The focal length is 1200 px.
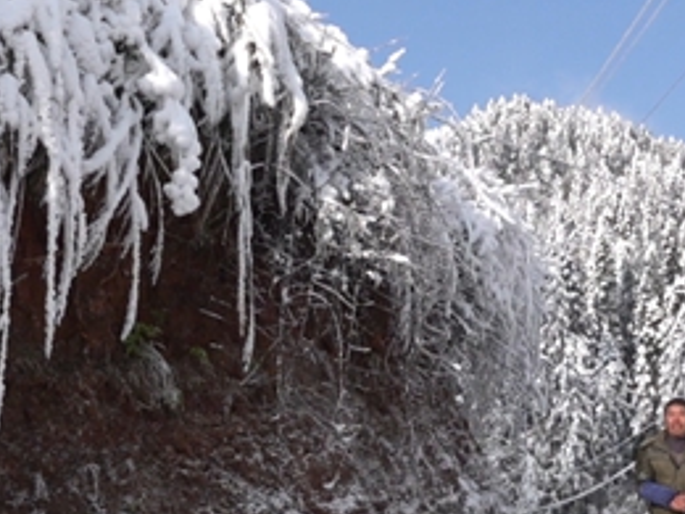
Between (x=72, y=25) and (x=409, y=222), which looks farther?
(x=409, y=222)

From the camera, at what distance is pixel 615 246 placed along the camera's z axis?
77.8m

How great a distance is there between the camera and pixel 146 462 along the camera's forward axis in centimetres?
728

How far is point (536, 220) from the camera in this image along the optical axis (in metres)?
14.3

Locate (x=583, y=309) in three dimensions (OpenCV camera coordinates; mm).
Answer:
(13900, 3062, 69727)

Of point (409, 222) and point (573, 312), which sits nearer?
point (409, 222)

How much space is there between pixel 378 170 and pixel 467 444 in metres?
3.04

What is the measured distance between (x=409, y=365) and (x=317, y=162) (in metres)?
2.14

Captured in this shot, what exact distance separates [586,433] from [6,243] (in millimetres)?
57508

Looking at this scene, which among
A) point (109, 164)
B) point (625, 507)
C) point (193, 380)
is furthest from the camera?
point (625, 507)

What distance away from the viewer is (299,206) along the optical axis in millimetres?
8391

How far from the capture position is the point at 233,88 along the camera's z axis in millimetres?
7455

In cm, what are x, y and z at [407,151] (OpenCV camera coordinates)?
(48, -78, 899)

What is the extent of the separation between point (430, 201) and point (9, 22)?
4.00 meters

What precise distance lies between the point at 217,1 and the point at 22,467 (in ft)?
10.3

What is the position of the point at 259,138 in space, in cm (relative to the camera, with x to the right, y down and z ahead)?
(-57, -80, 815)

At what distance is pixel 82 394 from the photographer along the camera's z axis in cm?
712

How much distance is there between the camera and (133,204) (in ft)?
21.8

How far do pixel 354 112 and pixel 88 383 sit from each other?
2803 millimetres

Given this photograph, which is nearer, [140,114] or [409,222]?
[140,114]

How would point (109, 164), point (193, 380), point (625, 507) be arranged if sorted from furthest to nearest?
point (625, 507) → point (193, 380) → point (109, 164)

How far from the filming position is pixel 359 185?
8606 millimetres

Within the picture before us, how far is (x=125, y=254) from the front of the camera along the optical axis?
6.92 metres
